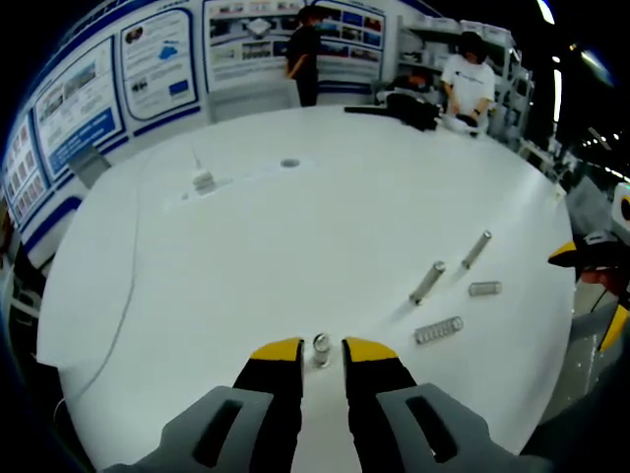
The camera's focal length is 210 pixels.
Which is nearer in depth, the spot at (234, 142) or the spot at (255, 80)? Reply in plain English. Should be the spot at (234, 142).
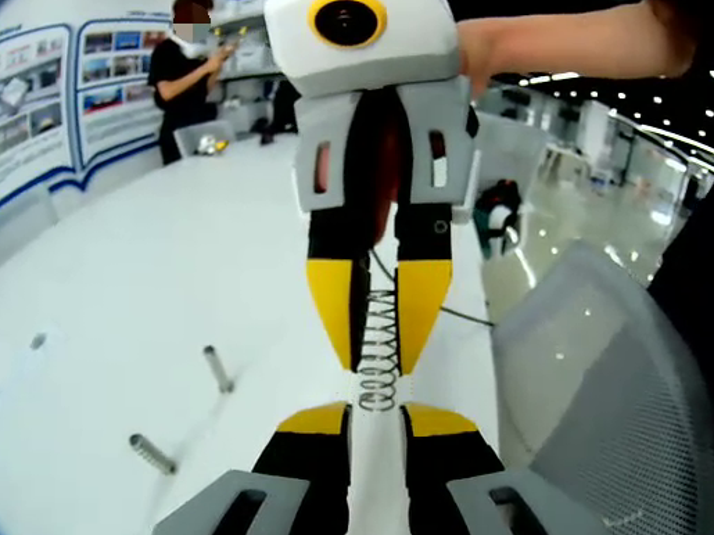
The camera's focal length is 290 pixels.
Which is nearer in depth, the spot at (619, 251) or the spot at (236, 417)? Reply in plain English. Should be the spot at (236, 417).
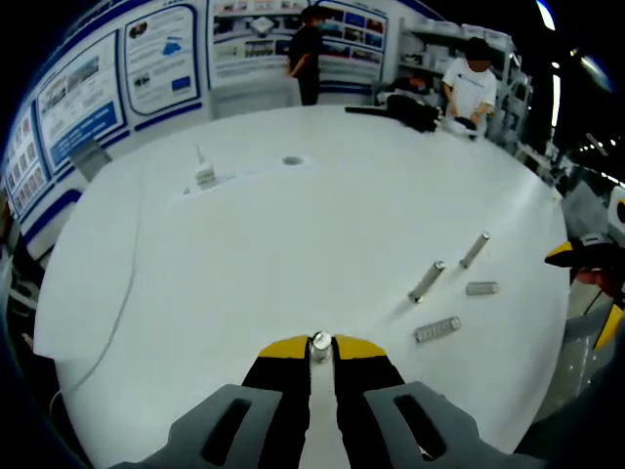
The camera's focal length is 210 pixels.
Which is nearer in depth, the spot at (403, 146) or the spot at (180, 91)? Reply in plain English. Should be the spot at (403, 146).
